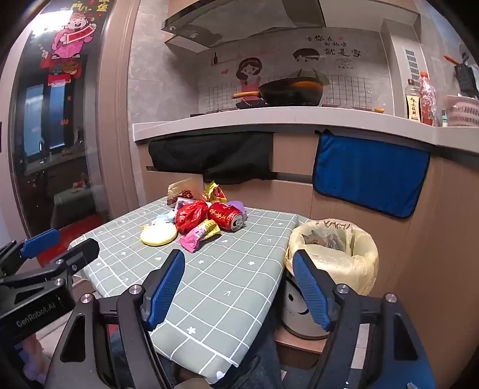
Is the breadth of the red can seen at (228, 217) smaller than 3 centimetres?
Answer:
no
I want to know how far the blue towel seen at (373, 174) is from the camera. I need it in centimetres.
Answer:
42.2 centimetres
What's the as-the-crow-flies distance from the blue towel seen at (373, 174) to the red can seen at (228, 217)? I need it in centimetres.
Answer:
43.7 centimetres
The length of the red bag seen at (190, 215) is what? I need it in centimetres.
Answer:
10.1 centimetres
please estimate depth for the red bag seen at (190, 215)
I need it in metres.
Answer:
0.467 metres
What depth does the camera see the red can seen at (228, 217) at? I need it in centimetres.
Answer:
48.6 centimetres
